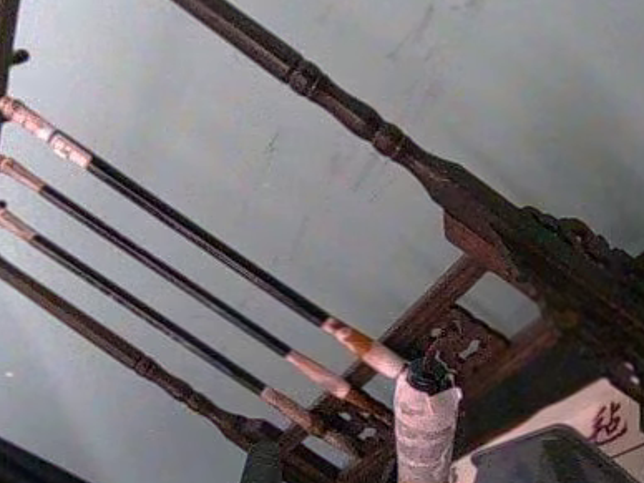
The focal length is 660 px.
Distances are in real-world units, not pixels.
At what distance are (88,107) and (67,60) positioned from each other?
35 millimetres

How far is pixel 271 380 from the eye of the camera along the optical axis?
2.035ft

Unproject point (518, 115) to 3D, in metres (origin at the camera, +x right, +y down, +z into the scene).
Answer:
(0.109, -0.070, 0.354)

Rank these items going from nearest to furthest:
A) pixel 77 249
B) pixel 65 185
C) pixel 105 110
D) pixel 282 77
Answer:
pixel 282 77, pixel 105 110, pixel 65 185, pixel 77 249

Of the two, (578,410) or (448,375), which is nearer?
(448,375)

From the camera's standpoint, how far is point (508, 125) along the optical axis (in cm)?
36.0

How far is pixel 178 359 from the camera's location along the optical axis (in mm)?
669

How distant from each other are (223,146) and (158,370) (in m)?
0.156

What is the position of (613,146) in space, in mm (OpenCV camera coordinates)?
(158, -52, 343)

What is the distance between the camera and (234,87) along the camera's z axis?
421 millimetres

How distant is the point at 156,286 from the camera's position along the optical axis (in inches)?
23.47

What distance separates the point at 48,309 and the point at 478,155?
285 millimetres

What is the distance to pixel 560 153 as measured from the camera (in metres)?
0.358

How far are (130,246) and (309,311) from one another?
10.3cm

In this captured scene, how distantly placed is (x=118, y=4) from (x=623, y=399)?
1.204 feet

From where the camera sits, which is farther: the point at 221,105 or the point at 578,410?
the point at 221,105

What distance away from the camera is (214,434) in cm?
74.7

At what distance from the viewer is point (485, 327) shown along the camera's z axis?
0.303 m

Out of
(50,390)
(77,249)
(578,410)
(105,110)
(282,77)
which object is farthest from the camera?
(50,390)

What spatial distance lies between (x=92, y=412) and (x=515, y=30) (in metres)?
0.704

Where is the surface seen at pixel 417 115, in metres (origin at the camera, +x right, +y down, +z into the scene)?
(0.056, -0.074, 0.380)

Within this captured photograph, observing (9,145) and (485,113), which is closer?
(485,113)

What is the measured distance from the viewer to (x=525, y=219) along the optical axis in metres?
0.263
